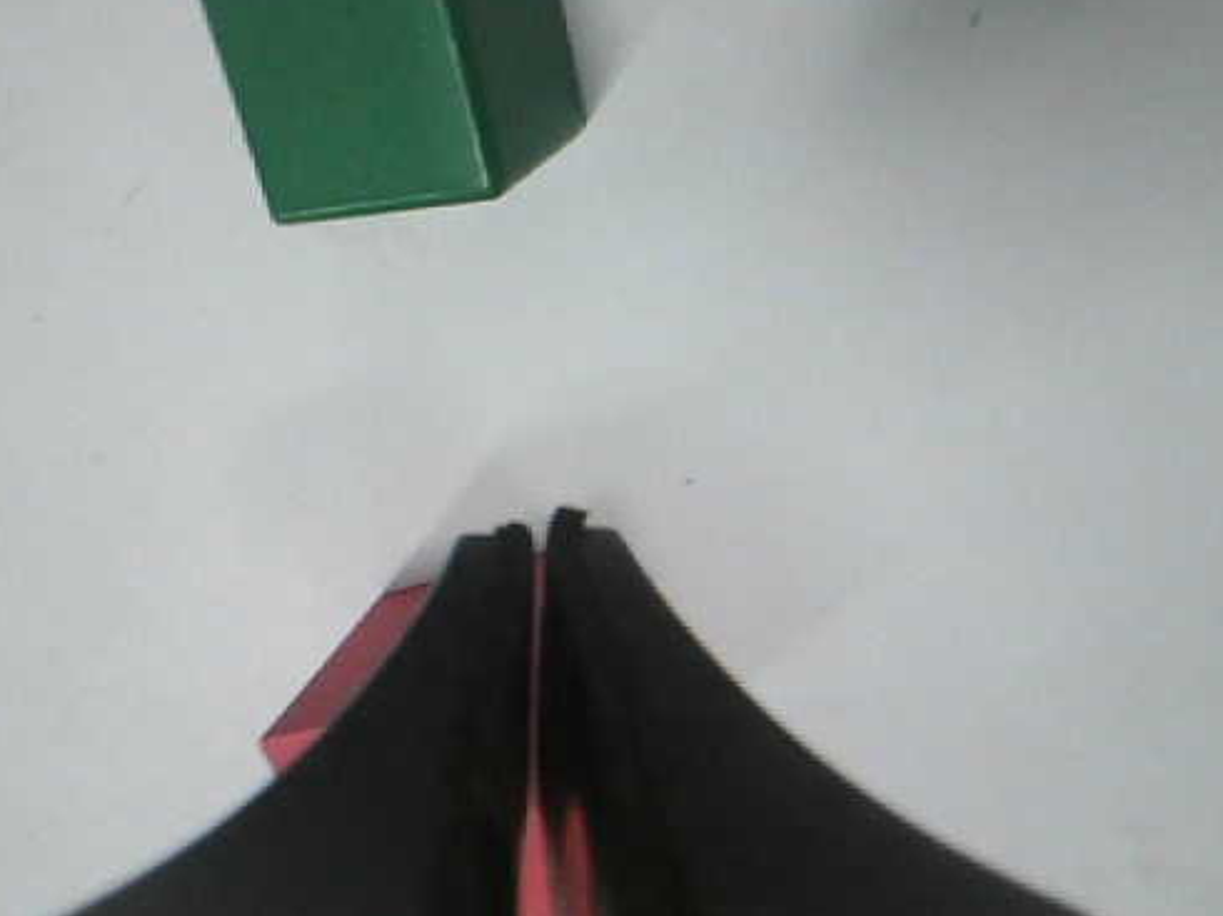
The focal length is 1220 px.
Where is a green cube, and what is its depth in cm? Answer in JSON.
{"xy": [390, 66], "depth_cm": 20.8}
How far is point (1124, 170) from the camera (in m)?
0.220
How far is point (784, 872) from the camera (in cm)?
6.4
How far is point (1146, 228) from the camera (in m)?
0.223
